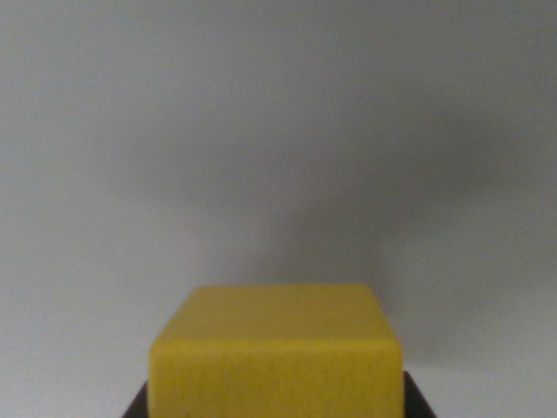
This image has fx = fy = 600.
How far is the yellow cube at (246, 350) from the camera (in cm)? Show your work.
True span ≈ 4.3 cm
Opposite edges: (150, 350), (400, 350)
Apparent span = 400 − 150 = 250 px
Depth = focal length × true span ÷ apparent span = 600 × 4.3 ÷ 250 = 10.3 cm
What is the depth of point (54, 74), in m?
0.179
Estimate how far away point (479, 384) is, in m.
0.181
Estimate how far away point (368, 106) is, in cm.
17.5
